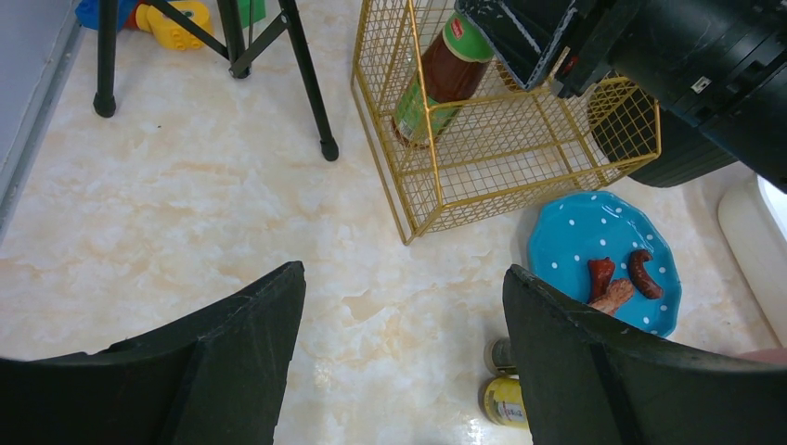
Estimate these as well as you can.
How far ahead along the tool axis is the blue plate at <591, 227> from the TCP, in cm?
23.0
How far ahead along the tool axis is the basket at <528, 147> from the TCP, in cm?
32.5
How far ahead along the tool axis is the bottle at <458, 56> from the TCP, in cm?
21.6
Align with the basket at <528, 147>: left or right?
right
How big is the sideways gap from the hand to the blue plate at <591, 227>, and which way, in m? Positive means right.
0.234
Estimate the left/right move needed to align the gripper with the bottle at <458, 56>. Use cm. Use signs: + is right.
4.4
